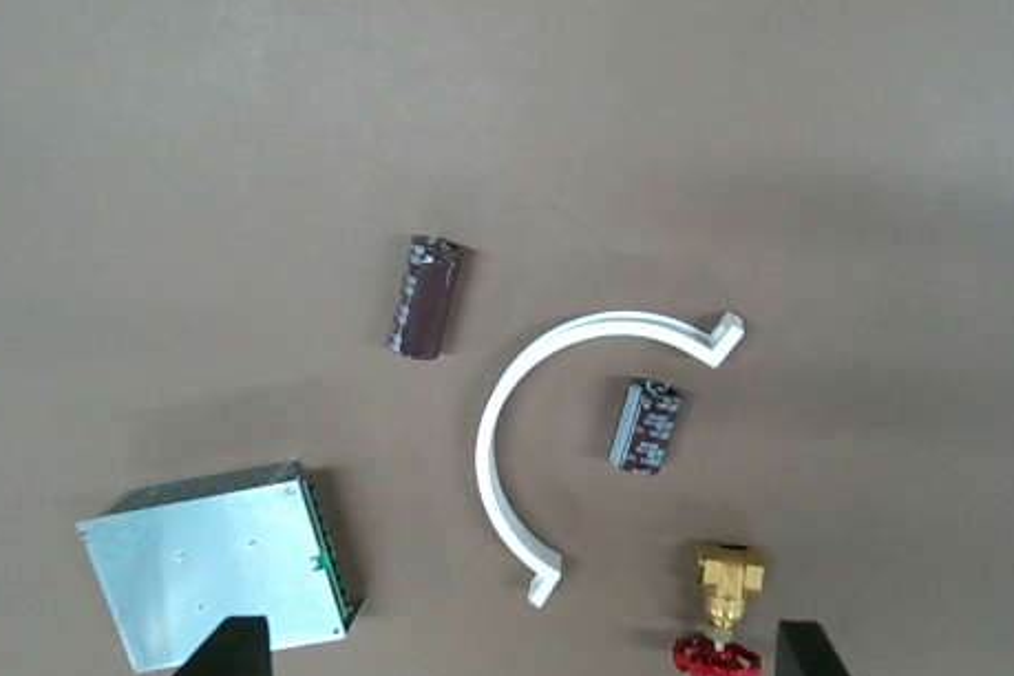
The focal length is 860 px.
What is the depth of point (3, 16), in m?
0.441
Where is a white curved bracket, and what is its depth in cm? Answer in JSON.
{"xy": [681, 334], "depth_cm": 45.1}
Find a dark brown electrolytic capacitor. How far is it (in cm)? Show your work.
Location: (434, 257)
Endpoints: (410, 356), (441, 238)
Span in pixels = sqrt((441 - 410)**2 + (356 - 238)**2) = 122 px
Physical span ~ 6.4 cm
Depth = focal length * physical span / span in pixels = 860 * 6.4 / 122 = 45.1 cm
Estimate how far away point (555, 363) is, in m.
0.480
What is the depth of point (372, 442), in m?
0.494
